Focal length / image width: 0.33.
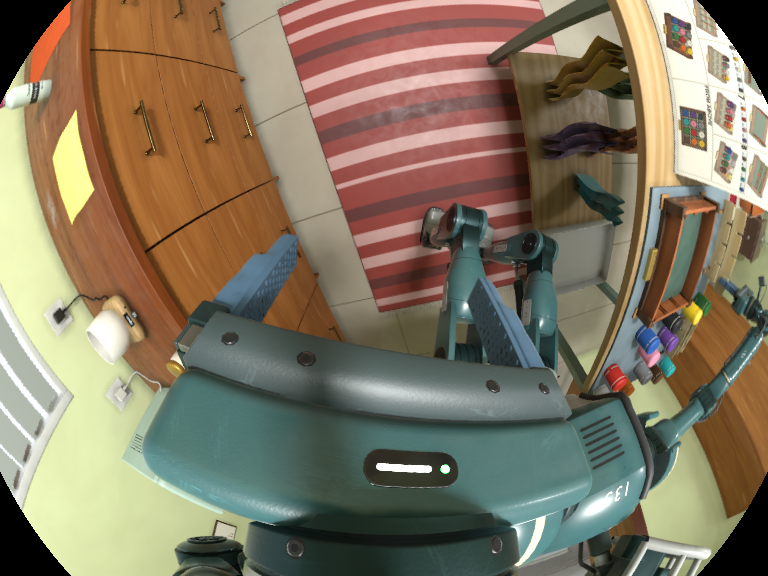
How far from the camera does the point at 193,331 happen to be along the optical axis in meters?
0.064

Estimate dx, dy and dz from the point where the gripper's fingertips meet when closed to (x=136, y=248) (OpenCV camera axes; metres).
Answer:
(-0.476, -0.065, 0.171)

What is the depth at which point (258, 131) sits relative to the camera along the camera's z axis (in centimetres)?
92.1

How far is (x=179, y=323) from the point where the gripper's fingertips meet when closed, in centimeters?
50.8

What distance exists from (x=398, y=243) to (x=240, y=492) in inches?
48.12

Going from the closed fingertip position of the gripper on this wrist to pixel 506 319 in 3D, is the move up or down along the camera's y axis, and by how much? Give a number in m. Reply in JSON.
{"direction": "down", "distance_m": 0.026}

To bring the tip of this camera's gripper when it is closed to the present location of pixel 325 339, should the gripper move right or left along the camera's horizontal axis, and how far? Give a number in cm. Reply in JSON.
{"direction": "left", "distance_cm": 1.8}

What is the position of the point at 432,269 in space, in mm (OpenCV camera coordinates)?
(248, -95, 1294)

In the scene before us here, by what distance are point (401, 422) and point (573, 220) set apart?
49.39 inches

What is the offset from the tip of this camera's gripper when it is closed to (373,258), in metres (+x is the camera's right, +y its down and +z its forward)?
(-0.055, -0.136, 1.117)

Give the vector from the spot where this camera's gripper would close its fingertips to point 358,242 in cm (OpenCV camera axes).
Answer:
(-12.6, -21.0, 107.1)

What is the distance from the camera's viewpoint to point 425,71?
0.780m

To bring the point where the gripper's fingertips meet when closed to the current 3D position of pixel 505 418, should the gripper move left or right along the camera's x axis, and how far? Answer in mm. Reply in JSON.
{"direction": "right", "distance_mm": 29}

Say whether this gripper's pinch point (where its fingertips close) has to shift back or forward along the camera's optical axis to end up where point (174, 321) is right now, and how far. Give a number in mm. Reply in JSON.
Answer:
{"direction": "forward", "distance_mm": 249}

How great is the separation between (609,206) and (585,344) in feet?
5.124

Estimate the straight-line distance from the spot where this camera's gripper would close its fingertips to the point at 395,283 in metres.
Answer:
1.195

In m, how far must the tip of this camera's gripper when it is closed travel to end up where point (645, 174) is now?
0.543

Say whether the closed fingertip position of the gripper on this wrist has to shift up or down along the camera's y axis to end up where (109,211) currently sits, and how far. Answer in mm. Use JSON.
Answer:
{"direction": "up", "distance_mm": 133}

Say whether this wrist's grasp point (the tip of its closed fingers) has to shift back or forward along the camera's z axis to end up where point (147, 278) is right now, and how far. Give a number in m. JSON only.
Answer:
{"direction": "forward", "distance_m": 0.194}

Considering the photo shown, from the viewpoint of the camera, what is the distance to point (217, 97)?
0.580m
